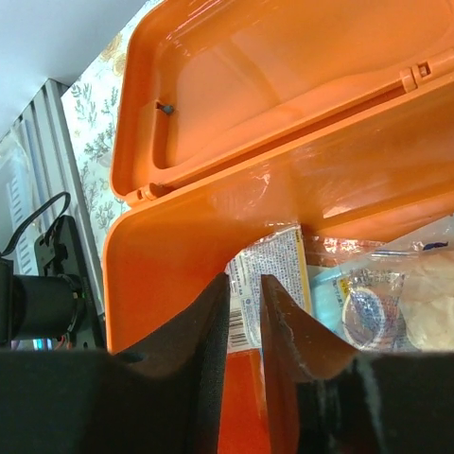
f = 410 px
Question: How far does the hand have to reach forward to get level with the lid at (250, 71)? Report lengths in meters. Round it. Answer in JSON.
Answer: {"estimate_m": 0.15}

